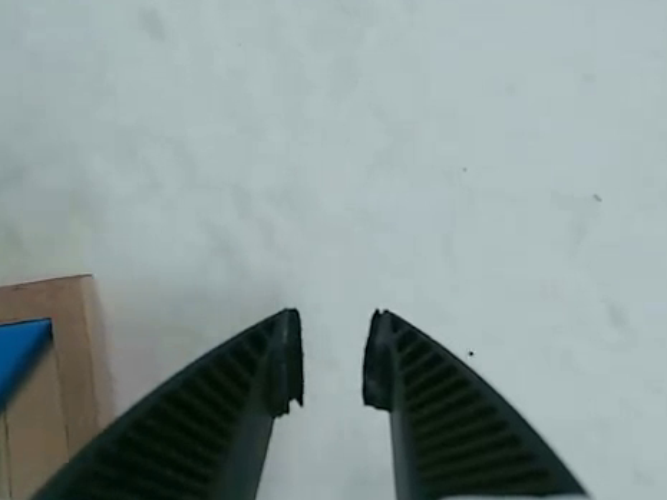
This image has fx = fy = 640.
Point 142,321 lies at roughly 176 millimeters from the camera.
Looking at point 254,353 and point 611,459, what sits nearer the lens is point 254,353.
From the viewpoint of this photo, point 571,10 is 166 millimeters away.
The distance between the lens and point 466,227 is 167 millimeters.
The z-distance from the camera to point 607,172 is 164 millimeters.
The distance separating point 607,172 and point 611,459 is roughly 71 millimeters.
